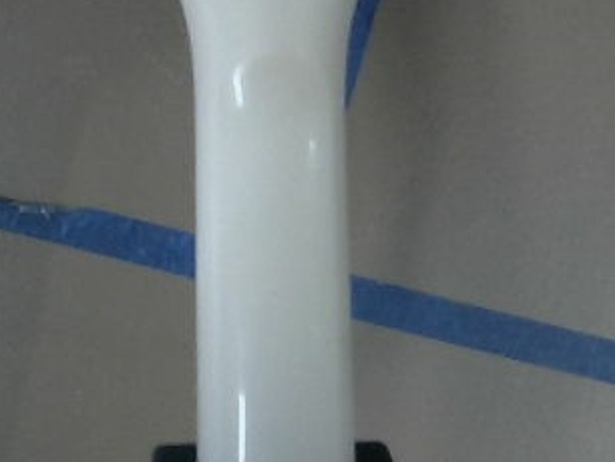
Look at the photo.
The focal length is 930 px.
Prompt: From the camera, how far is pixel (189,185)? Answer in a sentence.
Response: Along the camera's viewing axis, pixel (189,185) is 20.1cm out.

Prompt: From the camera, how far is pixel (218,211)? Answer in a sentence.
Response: Along the camera's viewing axis, pixel (218,211) is 13.6cm out.

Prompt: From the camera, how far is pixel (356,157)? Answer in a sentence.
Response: Along the camera's viewing axis, pixel (356,157) is 20.4cm out.

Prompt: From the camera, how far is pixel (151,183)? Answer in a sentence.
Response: Along the camera's viewing axis, pixel (151,183) is 20.0cm out.

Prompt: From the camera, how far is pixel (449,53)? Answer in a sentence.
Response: Along the camera's viewing axis, pixel (449,53) is 20.0cm out.

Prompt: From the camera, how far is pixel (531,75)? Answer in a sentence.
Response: Along the camera's viewing axis, pixel (531,75) is 20.3cm out.

